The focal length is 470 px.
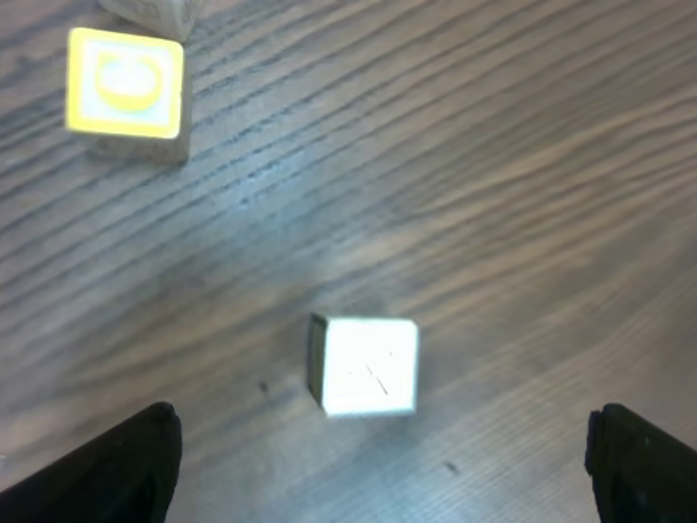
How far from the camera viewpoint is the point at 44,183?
6.52 inches

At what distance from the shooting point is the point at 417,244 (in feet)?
0.64

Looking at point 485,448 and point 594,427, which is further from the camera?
point 485,448

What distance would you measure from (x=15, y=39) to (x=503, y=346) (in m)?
0.21

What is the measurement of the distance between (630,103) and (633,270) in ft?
0.27

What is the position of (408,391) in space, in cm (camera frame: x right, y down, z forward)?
(2.1, 4.4, 16.0)

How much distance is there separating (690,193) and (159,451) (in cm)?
26.2

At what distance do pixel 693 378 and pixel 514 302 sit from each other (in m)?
0.11

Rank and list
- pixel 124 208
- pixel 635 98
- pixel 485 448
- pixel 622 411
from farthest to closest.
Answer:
pixel 635 98
pixel 485 448
pixel 124 208
pixel 622 411

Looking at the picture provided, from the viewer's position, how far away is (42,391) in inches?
6.40

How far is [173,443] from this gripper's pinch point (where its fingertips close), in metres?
0.04

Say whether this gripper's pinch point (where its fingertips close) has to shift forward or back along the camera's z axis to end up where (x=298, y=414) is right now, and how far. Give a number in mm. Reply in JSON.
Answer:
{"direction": "forward", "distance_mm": 86}

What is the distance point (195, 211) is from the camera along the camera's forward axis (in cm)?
17.6

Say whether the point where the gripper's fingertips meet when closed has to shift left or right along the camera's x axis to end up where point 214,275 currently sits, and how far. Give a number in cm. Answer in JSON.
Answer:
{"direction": "left", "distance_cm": 5.4}

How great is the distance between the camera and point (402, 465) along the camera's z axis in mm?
189

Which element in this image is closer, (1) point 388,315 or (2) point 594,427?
(2) point 594,427

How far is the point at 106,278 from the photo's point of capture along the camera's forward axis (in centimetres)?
16.9

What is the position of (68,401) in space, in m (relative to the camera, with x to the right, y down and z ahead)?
(-0.094, 0.047, 0.164)

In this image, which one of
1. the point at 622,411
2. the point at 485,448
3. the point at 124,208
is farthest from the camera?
the point at 485,448

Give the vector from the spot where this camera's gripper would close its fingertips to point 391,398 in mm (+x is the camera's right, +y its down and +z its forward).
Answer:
(9, 12, 63)

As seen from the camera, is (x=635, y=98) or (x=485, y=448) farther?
(x=635, y=98)

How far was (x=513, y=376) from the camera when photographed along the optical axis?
0.661 ft

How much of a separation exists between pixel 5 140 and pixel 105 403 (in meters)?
0.09

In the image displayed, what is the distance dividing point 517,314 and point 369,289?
0.07 m

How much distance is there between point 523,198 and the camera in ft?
0.68

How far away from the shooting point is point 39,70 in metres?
0.17

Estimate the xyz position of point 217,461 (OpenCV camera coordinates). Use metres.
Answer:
(-0.047, 0.072, 0.174)
